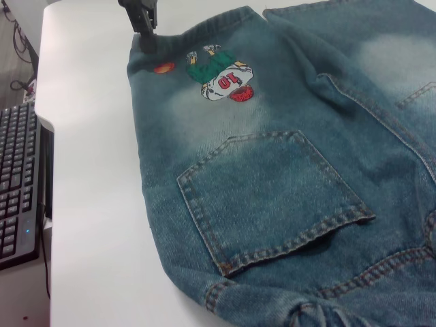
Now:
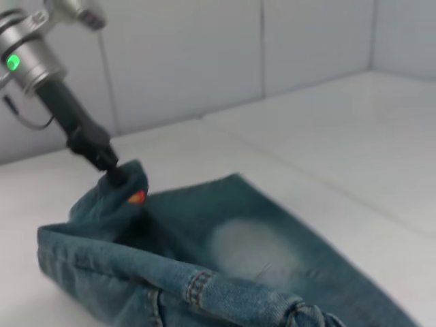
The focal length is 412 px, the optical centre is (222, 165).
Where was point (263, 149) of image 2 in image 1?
out of view
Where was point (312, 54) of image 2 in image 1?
out of view
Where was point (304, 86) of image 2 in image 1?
out of view
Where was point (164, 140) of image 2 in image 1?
out of view
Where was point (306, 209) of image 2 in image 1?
out of view
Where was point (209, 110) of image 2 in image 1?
out of view
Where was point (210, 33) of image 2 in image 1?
out of view
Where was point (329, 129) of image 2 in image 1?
out of view
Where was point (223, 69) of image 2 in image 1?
out of view
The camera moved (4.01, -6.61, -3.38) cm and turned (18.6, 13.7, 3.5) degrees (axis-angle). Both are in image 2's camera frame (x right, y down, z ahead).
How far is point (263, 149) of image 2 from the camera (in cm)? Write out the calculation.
Match in image 1: out of view, so can't triangulate
Depth by eye ~ 79.9 cm
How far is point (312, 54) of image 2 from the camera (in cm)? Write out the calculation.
Match in image 1: out of view, so can't triangulate
Depth by eye ~ 112.8 cm
